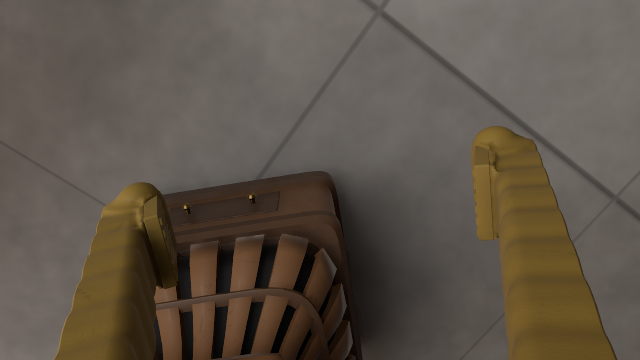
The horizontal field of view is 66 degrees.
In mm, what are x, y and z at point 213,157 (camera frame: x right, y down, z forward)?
(-271, -57, 1246)

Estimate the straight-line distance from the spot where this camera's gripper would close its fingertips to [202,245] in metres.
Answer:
0.720

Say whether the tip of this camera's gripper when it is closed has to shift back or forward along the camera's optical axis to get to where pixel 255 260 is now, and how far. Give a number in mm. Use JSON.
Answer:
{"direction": "forward", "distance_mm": 645}

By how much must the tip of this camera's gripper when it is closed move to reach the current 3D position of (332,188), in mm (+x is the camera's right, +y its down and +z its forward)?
(30, 14, 950)

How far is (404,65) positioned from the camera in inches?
46.70

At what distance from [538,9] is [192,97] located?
850mm

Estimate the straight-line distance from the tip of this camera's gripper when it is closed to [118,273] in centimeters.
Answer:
10.5

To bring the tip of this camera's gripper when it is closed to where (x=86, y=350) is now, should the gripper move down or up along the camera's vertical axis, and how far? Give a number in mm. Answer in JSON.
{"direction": "down", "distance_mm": 33}

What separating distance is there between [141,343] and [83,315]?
0.056 ft

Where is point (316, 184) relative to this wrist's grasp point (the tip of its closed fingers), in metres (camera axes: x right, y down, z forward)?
(-0.008, 0.004, 0.926)

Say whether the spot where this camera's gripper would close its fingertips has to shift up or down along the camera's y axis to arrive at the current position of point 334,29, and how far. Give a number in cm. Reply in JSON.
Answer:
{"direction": "up", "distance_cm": 36.2}

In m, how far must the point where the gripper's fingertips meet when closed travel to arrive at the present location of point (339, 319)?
0.741

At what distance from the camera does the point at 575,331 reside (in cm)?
9.5

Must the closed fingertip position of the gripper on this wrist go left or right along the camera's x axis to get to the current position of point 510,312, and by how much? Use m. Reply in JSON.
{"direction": "right", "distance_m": 0.042}

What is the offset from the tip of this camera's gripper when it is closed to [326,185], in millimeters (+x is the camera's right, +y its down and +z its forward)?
(16, 6, 943)

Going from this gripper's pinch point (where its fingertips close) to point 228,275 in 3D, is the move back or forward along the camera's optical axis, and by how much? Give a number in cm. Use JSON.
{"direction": "forward", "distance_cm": 65.3}

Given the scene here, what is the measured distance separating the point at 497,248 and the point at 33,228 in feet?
4.086

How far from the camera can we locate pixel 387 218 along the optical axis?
1310mm

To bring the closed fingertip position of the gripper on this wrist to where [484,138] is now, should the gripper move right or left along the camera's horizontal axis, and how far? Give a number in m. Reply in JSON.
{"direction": "right", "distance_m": 0.071}

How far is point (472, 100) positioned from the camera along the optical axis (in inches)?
47.90
